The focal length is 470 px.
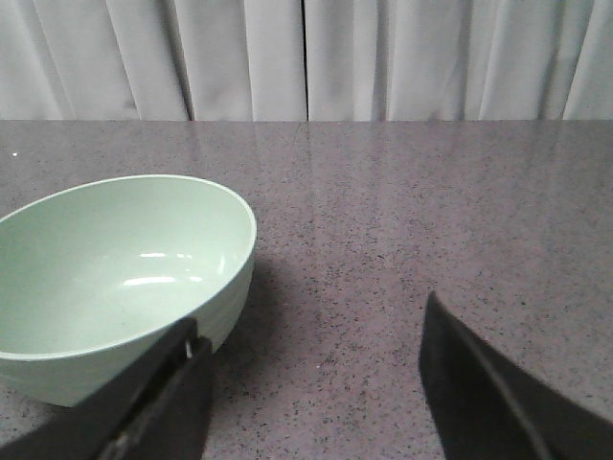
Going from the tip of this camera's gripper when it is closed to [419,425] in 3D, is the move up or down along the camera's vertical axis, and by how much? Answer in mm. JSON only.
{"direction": "down", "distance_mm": 98}

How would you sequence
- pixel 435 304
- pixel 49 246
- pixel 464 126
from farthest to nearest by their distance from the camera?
pixel 464 126 → pixel 49 246 → pixel 435 304

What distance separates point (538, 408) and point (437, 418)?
1.43 inches

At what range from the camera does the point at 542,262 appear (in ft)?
1.42

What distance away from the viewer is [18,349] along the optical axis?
1.049 ft

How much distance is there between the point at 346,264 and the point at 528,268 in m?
0.16

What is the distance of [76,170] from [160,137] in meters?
0.14

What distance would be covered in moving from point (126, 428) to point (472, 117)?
75.0 cm

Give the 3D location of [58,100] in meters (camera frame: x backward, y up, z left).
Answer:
(-0.798, 0.199, 0.410)

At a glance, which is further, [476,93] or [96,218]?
[476,93]

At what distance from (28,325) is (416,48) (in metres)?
0.59

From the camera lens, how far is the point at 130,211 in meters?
0.41

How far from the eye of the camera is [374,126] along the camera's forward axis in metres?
0.73

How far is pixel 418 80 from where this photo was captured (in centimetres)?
70.9

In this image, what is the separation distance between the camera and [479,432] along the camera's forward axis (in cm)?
8.1

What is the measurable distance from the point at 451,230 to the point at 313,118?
0.36 m

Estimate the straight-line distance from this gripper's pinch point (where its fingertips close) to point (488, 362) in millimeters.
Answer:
44

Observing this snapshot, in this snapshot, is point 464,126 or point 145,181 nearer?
point 145,181

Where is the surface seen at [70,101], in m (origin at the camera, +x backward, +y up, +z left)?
(-0.795, 0.197, 0.389)

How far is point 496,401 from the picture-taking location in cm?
7.5

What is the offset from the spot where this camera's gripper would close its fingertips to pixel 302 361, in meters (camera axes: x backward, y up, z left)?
(-0.230, -0.073, 0.004)

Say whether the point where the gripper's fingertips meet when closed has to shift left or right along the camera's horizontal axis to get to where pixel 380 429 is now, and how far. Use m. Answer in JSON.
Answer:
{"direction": "right", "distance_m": 0.045}

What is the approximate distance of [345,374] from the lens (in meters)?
0.34

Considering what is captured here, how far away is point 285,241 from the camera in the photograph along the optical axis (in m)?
0.48

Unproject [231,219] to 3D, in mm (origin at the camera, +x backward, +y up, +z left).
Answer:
(-369, -1, 57)

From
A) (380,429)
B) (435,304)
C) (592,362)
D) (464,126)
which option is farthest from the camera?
(464,126)

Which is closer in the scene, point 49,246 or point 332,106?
point 49,246
